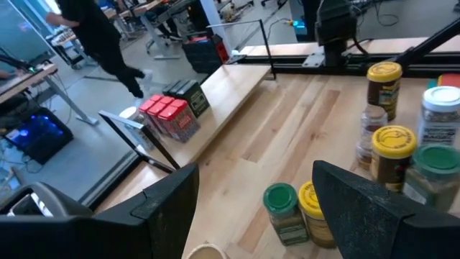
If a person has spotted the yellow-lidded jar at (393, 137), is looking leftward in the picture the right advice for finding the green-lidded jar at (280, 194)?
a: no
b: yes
b
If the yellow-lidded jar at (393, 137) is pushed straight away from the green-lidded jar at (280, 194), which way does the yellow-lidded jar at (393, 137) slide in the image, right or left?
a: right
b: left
a
